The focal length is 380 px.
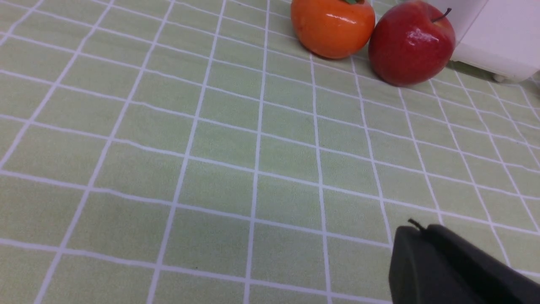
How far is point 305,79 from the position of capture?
0.347m

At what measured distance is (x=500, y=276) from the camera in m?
0.087

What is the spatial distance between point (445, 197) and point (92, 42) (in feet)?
0.983

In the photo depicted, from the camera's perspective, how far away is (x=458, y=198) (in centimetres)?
29.7

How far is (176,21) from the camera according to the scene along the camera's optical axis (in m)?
0.352

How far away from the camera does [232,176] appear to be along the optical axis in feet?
0.811

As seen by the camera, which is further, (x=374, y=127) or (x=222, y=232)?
(x=374, y=127)

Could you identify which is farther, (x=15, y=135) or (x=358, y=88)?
(x=358, y=88)

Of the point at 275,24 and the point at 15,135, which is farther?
the point at 275,24

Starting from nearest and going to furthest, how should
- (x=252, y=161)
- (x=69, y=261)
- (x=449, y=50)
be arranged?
(x=69, y=261), (x=252, y=161), (x=449, y=50)

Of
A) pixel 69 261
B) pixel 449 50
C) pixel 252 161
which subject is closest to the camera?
pixel 69 261

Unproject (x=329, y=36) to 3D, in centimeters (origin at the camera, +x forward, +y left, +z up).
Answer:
(35.1, -5.2, 11.0)

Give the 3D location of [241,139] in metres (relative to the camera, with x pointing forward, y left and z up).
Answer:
(0.272, 0.023, 0.013)

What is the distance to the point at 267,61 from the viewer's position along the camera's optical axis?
0.350m

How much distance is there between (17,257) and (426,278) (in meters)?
0.178

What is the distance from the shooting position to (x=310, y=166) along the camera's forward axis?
27.4cm

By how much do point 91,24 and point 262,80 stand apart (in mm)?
147

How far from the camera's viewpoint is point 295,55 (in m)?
0.370

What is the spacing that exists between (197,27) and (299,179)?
188 mm

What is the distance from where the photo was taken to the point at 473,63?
442 millimetres

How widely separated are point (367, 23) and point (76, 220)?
28.9 cm

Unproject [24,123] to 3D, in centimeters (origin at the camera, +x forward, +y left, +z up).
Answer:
(23.0, 14.9, 2.0)

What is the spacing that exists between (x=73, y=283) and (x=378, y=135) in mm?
246
